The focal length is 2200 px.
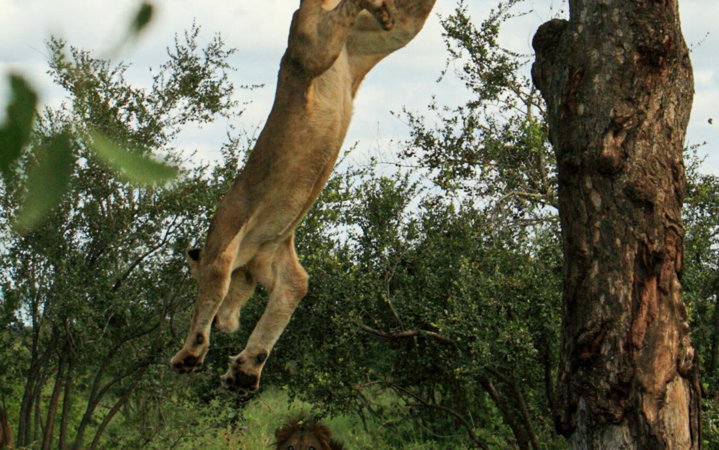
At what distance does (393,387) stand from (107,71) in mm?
16459

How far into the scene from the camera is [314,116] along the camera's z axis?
1028 centimetres

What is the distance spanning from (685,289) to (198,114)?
3779 mm

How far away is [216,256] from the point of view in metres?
10.6

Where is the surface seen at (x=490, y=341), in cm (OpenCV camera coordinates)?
(94, 84, 1582)

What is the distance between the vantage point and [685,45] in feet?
35.0

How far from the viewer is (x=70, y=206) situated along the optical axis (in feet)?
6.49

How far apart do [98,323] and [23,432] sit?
1.63 metres

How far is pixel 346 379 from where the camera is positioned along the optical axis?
18.2 m

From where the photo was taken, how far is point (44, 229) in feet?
6.63

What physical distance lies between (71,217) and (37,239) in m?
0.05

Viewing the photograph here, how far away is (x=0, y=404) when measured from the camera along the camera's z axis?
2058 centimetres

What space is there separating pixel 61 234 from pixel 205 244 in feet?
28.3

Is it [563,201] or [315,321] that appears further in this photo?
[315,321]

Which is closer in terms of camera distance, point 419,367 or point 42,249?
point 42,249

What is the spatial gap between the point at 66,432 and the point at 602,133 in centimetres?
1152

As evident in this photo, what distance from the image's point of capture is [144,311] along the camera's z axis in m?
19.6

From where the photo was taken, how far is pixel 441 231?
58.8 ft

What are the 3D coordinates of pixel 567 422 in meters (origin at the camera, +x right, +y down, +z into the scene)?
(0.99, 0.94, 10.49)

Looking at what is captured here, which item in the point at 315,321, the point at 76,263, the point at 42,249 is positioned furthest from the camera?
the point at 315,321

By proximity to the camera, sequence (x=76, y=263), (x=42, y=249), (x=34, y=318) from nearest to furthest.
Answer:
(x=42, y=249)
(x=34, y=318)
(x=76, y=263)

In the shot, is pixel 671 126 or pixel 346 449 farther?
pixel 346 449

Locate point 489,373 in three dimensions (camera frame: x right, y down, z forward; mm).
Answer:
(988, 1133, 16728)
